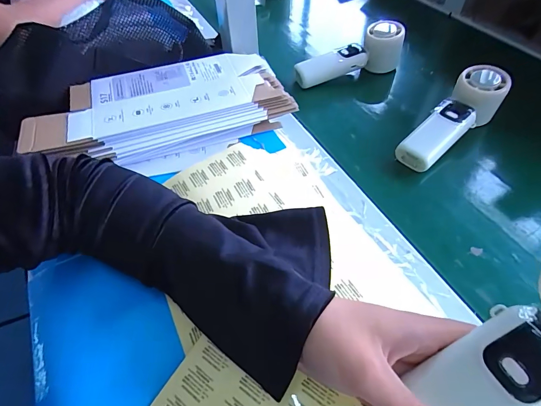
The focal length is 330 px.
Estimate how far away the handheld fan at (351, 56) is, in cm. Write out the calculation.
Opposite edges: (295, 64), (403, 43)
Physical span ≈ 16.2 cm
Span in the image = √((403 - 295)² + (64 - 43)²) = 110 px
Depth = focal length × physical span / span in the image = 330 × 16.2 / 110 = 48.6 cm
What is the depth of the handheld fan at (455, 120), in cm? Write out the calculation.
Opposite edges: (500, 68), (411, 169)
Physical span ≈ 15.9 cm
Span in the image = √((500 - 411)² + (169 - 68)²) = 135 px
Depth = focal length × physical span / span in the image = 330 × 15.9 / 135 = 38.9 cm
